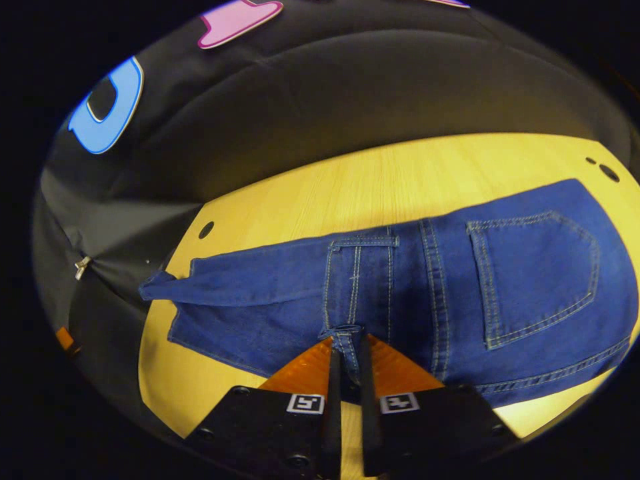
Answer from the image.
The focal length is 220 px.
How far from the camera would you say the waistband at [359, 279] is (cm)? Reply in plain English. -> The waistband at [359, 279] sits about 17.4 centimeters away.
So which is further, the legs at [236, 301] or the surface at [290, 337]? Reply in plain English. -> The more distant is the legs at [236, 301].
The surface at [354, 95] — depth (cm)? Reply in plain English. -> It's 24.4 centimeters away.
